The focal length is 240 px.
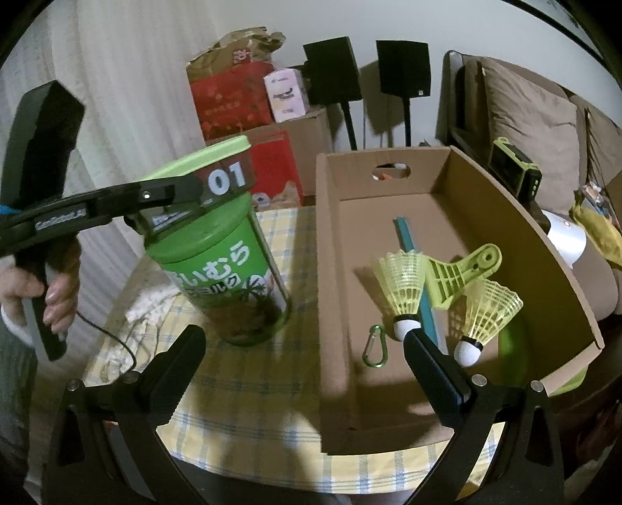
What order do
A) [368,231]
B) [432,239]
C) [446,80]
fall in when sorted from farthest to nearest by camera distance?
1. [446,80]
2. [368,231]
3. [432,239]

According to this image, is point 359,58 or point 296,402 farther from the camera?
point 359,58

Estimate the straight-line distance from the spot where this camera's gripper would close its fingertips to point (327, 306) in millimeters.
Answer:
28

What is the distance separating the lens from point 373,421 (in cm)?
16.3

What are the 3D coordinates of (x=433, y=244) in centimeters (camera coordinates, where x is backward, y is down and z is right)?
(-28.9, -1.8, 17.3)

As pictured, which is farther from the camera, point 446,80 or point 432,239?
point 446,80

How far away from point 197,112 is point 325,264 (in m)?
0.70

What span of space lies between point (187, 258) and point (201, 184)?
0.05 m

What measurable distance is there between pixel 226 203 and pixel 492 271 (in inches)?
10.46

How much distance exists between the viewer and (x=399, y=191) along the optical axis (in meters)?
0.38

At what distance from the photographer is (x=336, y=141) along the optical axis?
97.5 centimetres

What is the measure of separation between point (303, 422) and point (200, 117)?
2.578 ft

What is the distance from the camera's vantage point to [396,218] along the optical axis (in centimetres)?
32.9

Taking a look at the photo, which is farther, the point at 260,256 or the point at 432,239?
the point at 432,239

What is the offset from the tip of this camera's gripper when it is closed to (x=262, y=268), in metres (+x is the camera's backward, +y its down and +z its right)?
(-0.073, -0.028, -0.037)

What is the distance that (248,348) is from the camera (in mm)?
240

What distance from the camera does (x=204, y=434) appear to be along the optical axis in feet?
0.56

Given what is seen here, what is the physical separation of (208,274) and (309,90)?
794mm

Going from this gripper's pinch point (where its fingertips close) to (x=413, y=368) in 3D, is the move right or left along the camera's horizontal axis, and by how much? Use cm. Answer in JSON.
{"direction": "right", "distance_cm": 4.7}

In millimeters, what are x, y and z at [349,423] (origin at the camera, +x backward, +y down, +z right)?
(-99, 84, 23)

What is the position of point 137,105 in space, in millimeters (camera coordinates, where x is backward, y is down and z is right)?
(-360, -348, -383)

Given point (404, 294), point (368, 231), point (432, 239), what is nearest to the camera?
point (404, 294)

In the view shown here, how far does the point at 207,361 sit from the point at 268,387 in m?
0.08

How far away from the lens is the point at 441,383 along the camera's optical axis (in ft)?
0.22

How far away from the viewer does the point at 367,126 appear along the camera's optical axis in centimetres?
91.9

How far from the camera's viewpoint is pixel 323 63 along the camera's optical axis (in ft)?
1.75

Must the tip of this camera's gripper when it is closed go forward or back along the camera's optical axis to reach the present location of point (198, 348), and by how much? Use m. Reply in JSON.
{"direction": "back", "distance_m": 0.039}
